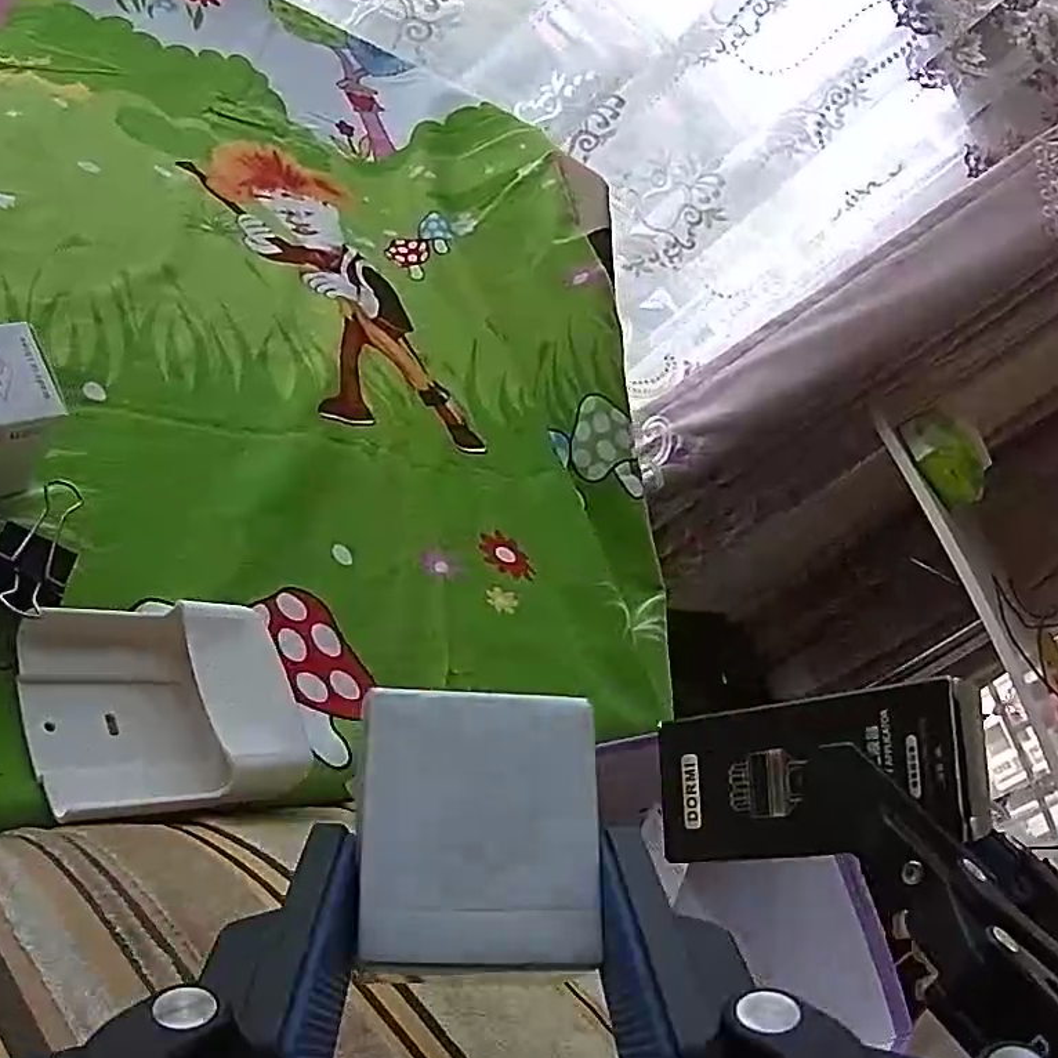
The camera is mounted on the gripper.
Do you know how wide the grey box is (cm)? approximately 3.3 cm
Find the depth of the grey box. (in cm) approximately 11.3 cm
